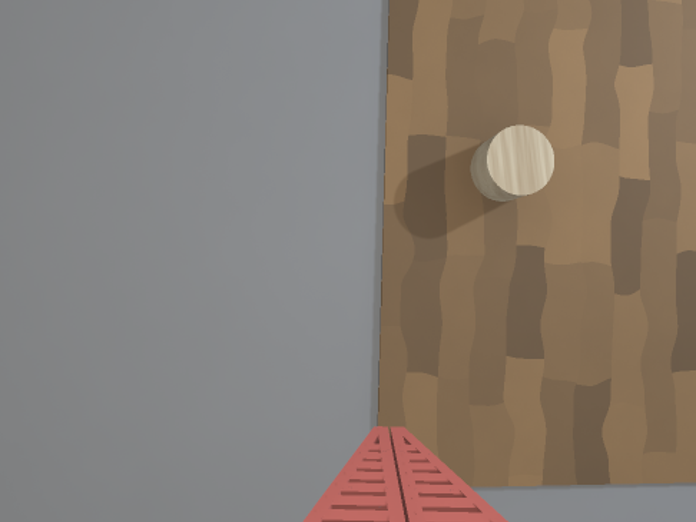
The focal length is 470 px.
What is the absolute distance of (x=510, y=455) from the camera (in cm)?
27.0

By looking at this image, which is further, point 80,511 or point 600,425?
point 600,425

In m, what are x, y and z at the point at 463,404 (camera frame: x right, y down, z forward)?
(0.065, 0.081, 0.267)

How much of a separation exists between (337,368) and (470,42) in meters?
0.201

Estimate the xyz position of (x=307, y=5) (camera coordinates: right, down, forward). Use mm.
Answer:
(-23, -143, 262)

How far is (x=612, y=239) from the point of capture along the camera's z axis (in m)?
0.276

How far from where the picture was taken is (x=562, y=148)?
0.273 metres

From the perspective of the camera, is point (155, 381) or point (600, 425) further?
point (600, 425)

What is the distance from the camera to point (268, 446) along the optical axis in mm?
259

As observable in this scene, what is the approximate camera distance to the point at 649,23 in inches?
10.97

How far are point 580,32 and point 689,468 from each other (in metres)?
0.267

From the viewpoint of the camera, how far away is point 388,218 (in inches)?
10.38

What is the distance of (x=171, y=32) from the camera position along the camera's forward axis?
255 millimetres

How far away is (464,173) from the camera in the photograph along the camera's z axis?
268mm

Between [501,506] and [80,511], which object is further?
[501,506]

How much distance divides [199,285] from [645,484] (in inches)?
11.21

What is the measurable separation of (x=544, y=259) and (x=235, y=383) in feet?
0.619
